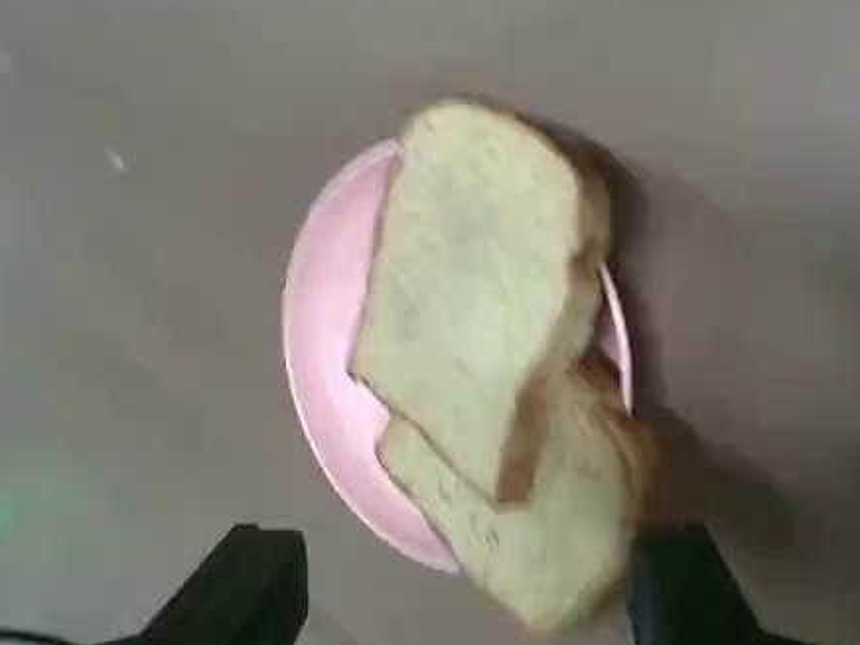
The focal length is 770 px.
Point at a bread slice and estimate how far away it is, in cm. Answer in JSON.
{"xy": [482, 294], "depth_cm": 30.1}
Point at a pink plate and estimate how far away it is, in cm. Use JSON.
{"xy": [342, 417], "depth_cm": 40.6}
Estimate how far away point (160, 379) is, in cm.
52.6
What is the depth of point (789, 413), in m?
0.288
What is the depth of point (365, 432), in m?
0.403
